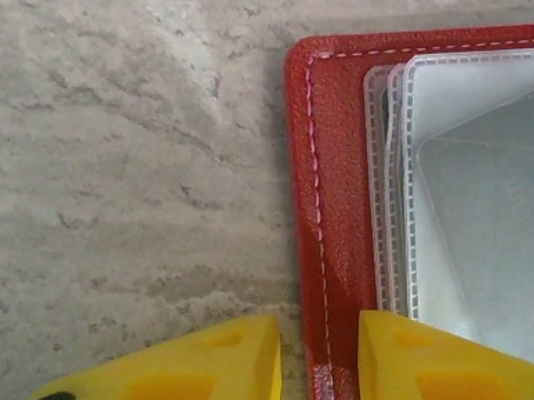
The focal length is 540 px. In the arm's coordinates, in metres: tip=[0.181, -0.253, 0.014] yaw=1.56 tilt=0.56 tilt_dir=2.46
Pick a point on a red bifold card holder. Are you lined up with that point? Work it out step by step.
Red bifold card holder: at (509, 130)
Where the gripper would land: (316, 341)
Error right in the picture ≈ 0.032 m
Error up in the picture ≈ 0.036 m
Picture right, in the arm's axes = (cos(yaw), sin(yaw)) = (cos(1.56), sin(1.56)) = (0.011, 1.000)
Picture up, in the arm's axes = (-sin(yaw), cos(yaw)) = (-1.000, 0.011)
Move = error right * picture right + error up * picture up = 0.032 * (0.011, 1.000) + 0.036 * (-1.000, 0.011) = (-0.036, 0.032) m
Target = tip + move = (0.181, -0.253) + (-0.036, 0.032) = (0.145, -0.221) m
Distance to move = sqrt((-0.036)^2 + 0.032^2) = 0.048 m
Lined up (within 0.02 m)? 0.048 >= 0.02, so no
